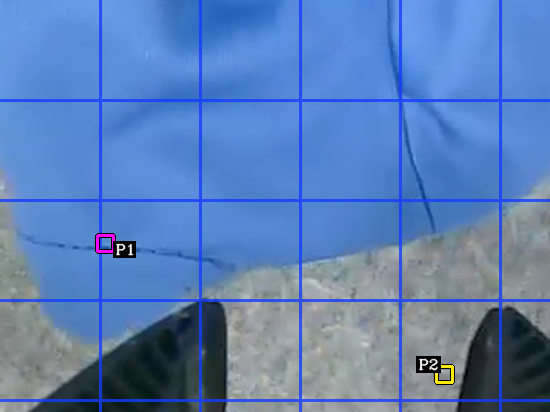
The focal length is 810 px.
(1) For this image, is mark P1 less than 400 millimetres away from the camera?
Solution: Yes.
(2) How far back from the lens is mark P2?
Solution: Close to 236 millimetres.
